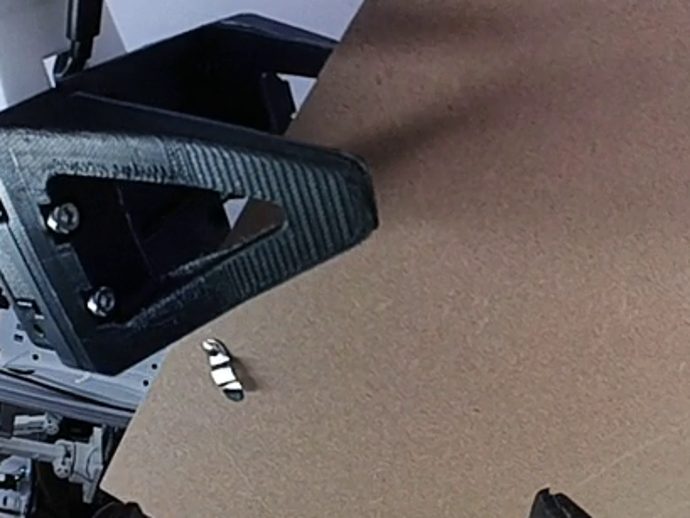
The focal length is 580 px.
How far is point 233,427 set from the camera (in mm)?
199

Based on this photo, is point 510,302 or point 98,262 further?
point 510,302

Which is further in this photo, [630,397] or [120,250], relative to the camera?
[630,397]

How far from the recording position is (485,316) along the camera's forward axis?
170 millimetres

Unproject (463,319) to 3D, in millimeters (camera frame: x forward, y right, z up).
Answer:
(171, 36, -18)

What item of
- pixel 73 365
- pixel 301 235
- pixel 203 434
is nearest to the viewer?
pixel 301 235

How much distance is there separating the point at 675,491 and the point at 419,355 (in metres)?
0.133

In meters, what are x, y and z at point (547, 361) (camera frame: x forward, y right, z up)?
(0.175, 0.065, -0.033)

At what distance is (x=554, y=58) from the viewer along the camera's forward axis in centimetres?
13.4

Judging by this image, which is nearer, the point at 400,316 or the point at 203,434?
the point at 400,316

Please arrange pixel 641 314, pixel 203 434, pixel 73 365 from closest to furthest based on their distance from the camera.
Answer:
pixel 73 365 < pixel 641 314 < pixel 203 434

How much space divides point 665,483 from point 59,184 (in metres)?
0.233

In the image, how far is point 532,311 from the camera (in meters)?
0.168

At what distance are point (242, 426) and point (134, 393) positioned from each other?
70.5 centimetres

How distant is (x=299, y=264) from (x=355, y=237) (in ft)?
0.041

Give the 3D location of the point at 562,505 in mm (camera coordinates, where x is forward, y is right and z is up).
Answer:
(85, 36, -41)

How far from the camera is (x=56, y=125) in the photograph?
0.099 metres

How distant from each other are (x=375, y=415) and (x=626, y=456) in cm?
9.8

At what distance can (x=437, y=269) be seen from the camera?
16.4 centimetres

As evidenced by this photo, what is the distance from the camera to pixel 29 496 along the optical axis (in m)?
3.332

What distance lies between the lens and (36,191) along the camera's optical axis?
4.11 inches

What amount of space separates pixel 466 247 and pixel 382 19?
0.067 metres

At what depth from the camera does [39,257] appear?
0.111m
